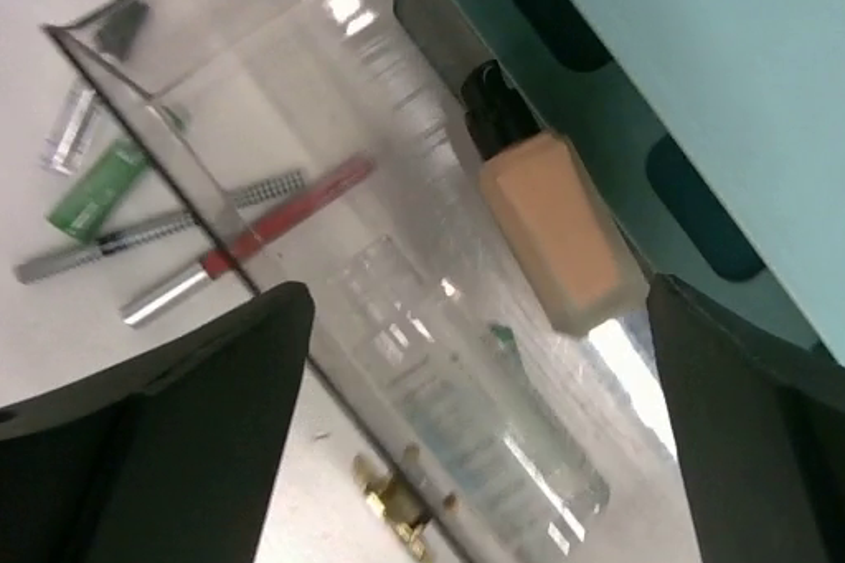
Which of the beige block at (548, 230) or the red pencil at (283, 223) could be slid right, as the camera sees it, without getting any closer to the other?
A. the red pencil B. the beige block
B
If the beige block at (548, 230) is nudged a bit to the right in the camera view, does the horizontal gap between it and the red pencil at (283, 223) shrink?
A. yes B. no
B
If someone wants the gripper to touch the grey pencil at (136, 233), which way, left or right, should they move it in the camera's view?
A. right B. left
B
